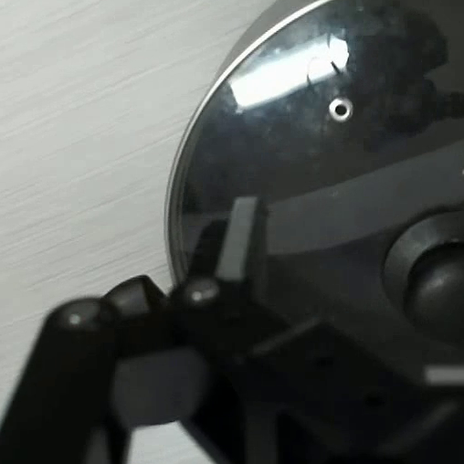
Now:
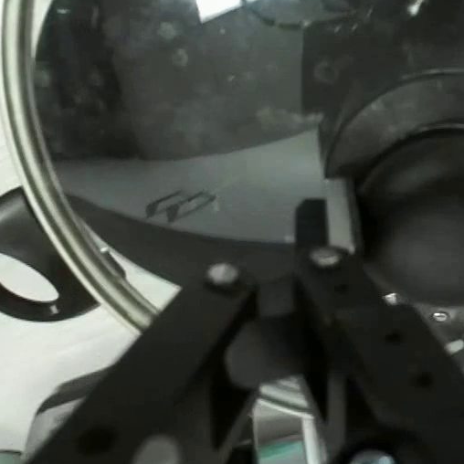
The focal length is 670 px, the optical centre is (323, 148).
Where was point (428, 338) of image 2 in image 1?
on the gripper
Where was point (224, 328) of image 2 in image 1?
on the gripper
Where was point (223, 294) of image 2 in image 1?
on the gripper
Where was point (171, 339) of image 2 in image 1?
on the gripper
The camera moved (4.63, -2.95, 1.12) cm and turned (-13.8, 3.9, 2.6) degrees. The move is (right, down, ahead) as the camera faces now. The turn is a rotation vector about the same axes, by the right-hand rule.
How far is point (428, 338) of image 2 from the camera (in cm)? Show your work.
Same point in image 1: it moves with the camera, so can't triangulate
Estimated depth ≈ 9.7 cm
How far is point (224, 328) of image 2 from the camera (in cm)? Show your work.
Same point in image 1: it moves with the camera, so can't triangulate
Estimated depth ≈ 10.5 cm
